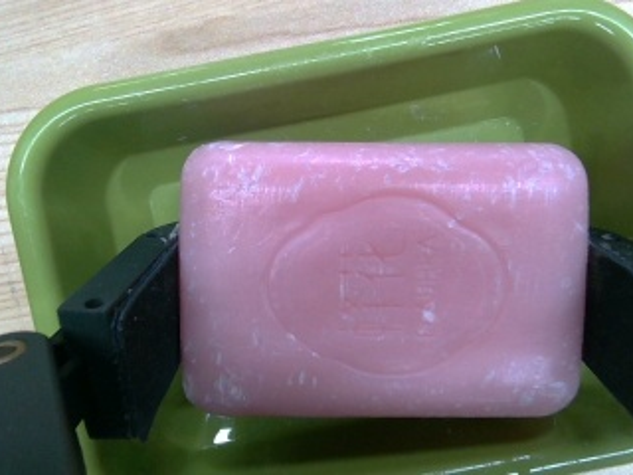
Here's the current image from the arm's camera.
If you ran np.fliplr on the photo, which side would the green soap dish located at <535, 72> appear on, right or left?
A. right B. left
B
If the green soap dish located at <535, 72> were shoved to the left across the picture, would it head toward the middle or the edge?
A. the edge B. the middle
B
